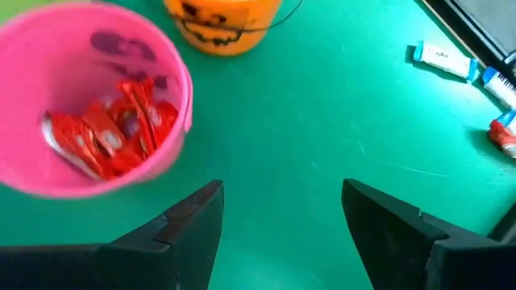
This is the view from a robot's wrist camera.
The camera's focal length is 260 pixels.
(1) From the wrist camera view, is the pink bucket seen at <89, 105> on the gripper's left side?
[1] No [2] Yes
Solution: 2
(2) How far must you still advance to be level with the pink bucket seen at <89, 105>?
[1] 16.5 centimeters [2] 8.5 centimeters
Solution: 1
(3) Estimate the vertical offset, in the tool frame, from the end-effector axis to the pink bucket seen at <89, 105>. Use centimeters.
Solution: up 0.2 centimeters
